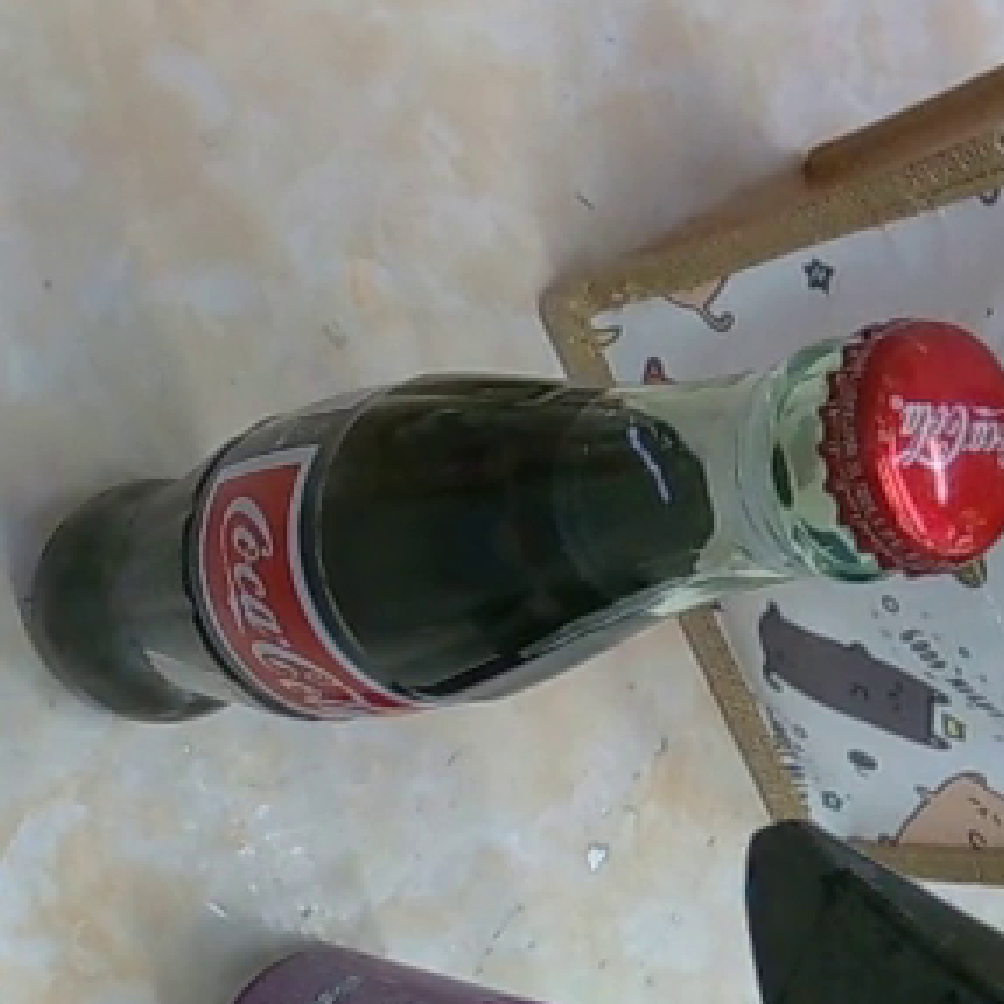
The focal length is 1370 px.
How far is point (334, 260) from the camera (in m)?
0.39
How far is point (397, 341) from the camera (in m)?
0.40
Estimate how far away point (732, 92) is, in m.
0.47
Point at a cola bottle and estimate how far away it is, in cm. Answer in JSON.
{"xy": [425, 540], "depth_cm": 20.1}
